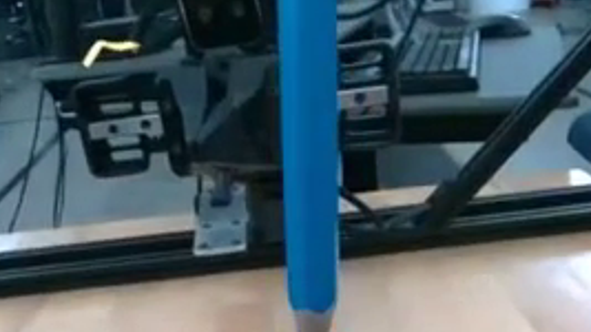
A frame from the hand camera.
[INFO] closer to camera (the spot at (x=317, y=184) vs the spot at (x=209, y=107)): The spot at (x=317, y=184).
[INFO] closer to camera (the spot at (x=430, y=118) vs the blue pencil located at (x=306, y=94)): The blue pencil located at (x=306, y=94).
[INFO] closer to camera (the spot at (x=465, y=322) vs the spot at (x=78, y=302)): The spot at (x=465, y=322).
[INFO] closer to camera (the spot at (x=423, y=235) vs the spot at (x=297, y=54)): The spot at (x=297, y=54).
